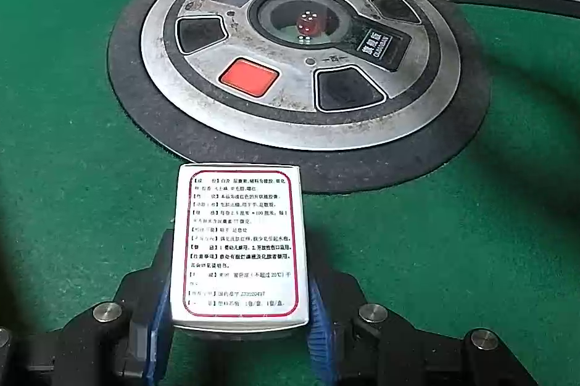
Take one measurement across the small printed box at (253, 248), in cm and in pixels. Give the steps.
True span ≈ 3.3 cm
Edge pixels: (173, 248), (305, 248)
Apparent span = 305 - 173 = 132 px
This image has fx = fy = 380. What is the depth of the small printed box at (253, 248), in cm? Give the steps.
Depth = focal length × true span / apparent span = 380 × 3.3 / 132 = 9.5 cm
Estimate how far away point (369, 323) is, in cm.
7.4
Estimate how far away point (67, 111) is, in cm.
18.0
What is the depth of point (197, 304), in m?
0.085
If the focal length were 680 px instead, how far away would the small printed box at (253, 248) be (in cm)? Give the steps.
Depth = focal length × true span / apparent span = 680 × 3.3 / 132 = 17.0 cm
